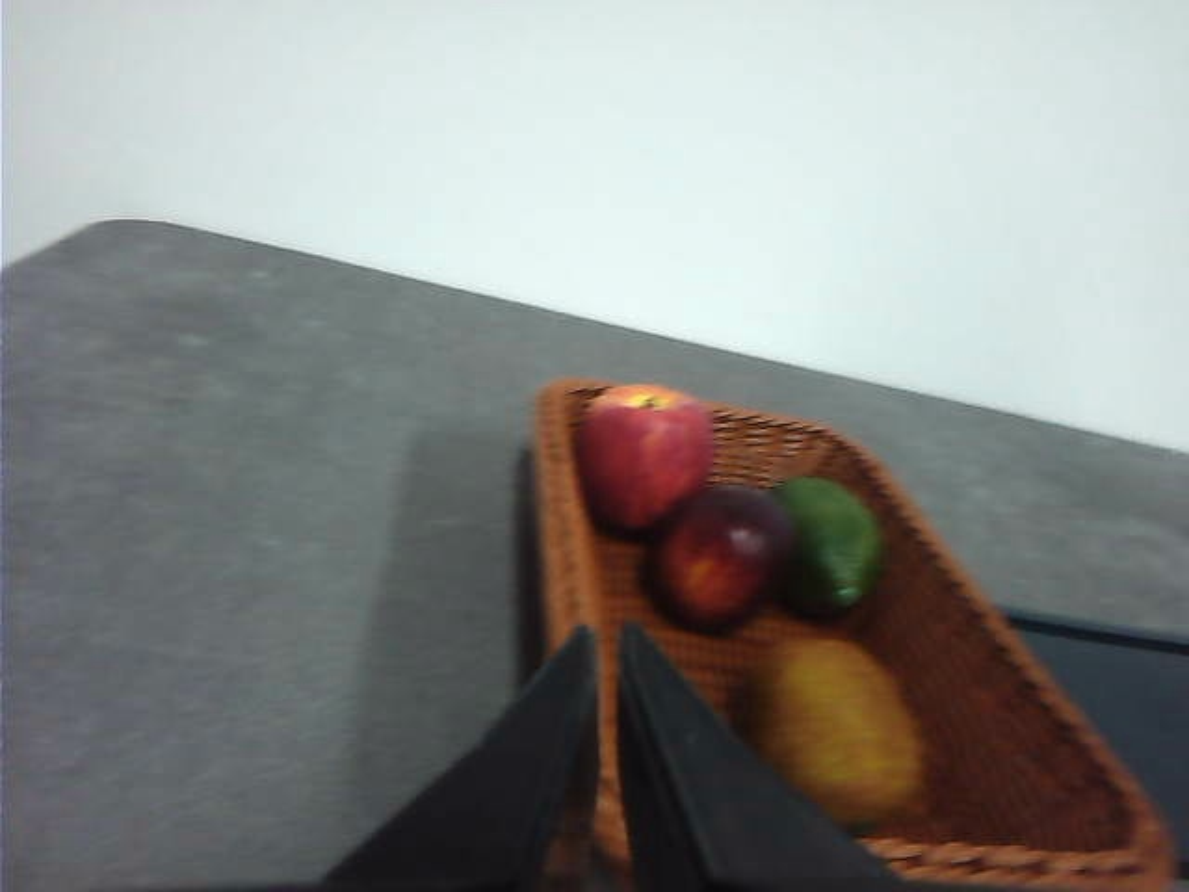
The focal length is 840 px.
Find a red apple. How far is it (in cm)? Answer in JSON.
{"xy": [643, 454], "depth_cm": 39.3}
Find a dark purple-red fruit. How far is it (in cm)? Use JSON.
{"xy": [719, 552], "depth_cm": 35.2}
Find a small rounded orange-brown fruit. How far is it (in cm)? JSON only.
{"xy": [838, 727], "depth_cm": 28.2}
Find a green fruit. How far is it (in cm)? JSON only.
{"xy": [829, 541], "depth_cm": 38.5}
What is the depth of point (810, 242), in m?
0.73
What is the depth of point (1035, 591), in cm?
52.1
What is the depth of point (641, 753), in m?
0.10
